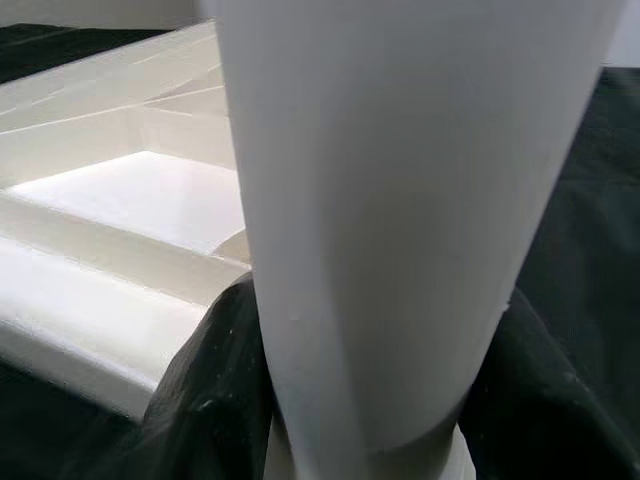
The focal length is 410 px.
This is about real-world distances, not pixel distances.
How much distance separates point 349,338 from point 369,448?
0.021 meters

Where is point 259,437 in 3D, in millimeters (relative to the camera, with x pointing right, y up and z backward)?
(-9, -31, -62)

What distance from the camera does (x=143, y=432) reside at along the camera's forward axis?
0.055m

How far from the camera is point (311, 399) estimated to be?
61 mm

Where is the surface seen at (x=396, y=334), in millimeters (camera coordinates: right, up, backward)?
(10, -13, -53)

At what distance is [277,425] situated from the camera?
6.9 centimetres

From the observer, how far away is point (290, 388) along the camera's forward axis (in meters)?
0.063

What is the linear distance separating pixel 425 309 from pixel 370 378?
1.3 centimetres

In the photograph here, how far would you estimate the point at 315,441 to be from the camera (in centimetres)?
6.4

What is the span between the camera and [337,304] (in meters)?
0.053

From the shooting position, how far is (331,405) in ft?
0.197

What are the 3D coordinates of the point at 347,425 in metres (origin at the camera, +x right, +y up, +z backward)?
(0.004, -0.029, -0.060)

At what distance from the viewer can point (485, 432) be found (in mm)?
61

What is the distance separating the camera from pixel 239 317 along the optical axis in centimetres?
6.3

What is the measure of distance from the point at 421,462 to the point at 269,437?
26 millimetres

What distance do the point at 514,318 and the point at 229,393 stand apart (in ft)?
0.141

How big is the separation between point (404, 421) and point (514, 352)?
0.061 ft
